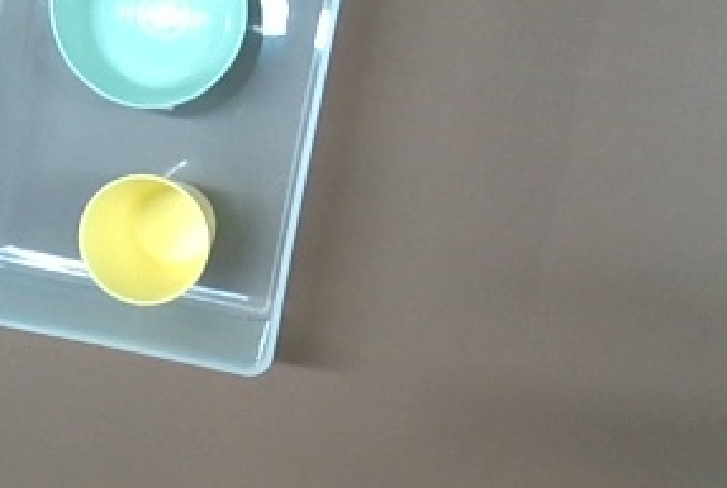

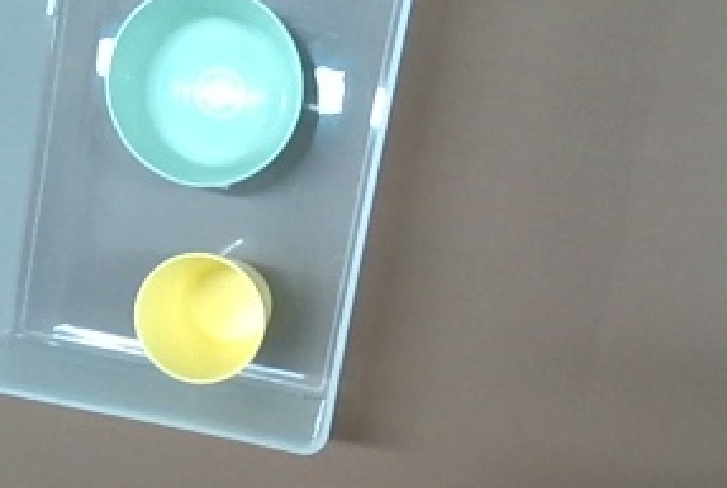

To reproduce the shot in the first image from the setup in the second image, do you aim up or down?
down

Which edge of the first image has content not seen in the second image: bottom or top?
bottom

